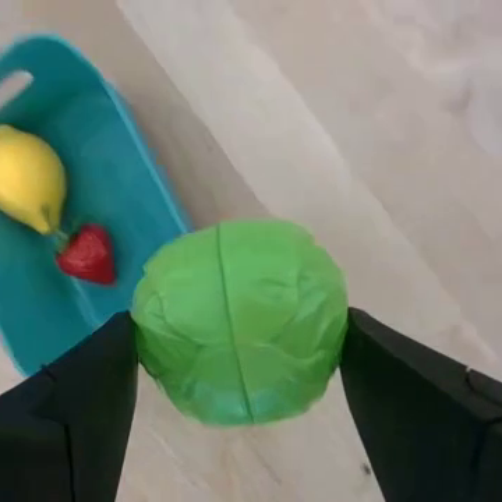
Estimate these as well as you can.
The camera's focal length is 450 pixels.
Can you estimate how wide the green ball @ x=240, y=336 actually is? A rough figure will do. 0.04 m
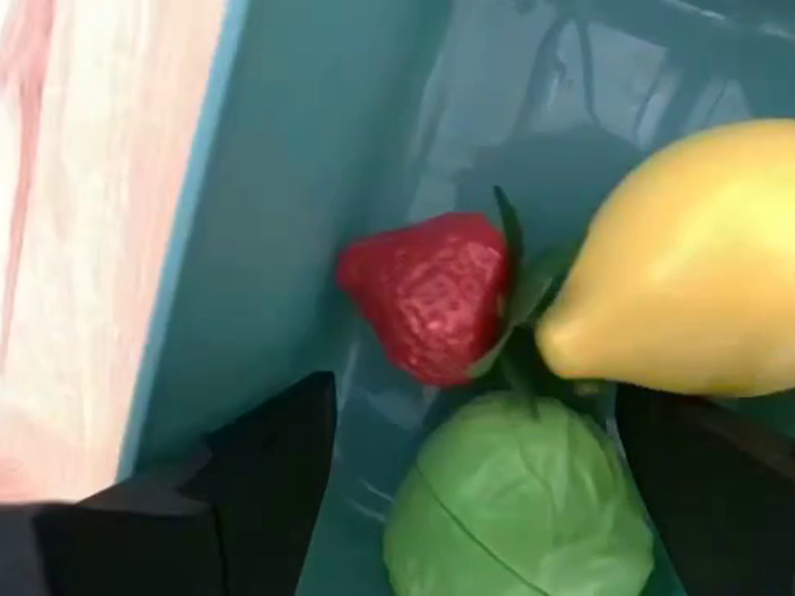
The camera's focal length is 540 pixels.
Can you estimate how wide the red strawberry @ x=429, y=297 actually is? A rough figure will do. 0.03 m
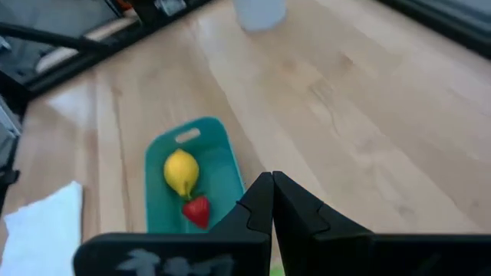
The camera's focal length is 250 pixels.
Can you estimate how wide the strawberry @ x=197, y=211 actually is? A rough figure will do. 0.03 m
